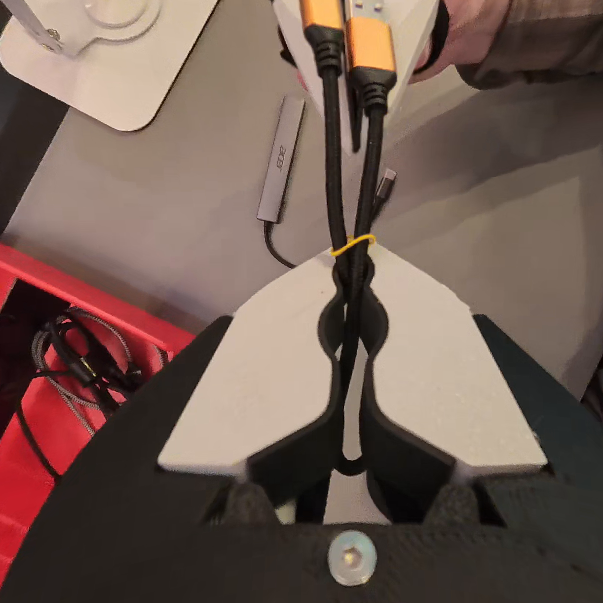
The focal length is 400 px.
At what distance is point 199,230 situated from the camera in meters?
0.401

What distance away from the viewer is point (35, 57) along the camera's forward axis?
413 millimetres

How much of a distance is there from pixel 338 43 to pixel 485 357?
9.9cm

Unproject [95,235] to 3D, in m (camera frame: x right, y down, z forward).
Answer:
(-0.194, -0.066, 0.414)

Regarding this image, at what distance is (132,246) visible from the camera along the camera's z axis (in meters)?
0.410

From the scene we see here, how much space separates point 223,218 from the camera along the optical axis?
398mm

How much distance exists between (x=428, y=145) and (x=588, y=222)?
0.175m

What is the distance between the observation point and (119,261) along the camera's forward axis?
0.412 m

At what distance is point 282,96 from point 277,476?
39.3cm

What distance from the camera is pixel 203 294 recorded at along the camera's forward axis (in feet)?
1.319

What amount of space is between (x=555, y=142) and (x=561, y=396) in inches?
15.32

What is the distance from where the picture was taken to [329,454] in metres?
0.074

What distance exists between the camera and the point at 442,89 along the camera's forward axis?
36.6 cm

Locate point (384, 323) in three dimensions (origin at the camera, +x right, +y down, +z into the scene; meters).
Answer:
(0.020, 0.005, 0.092)

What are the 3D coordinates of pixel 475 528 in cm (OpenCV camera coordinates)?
(2.3, 3.0, 5.1)

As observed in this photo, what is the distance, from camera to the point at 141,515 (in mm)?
62
